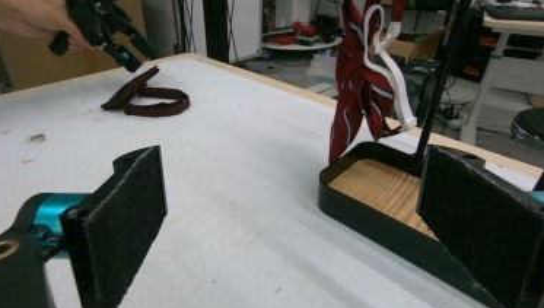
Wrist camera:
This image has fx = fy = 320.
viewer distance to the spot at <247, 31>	2488 mm
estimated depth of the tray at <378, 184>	303 mm
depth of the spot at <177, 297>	210 mm
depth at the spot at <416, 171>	310 mm
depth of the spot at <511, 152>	1606 mm
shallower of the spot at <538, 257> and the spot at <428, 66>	the spot at <538, 257>
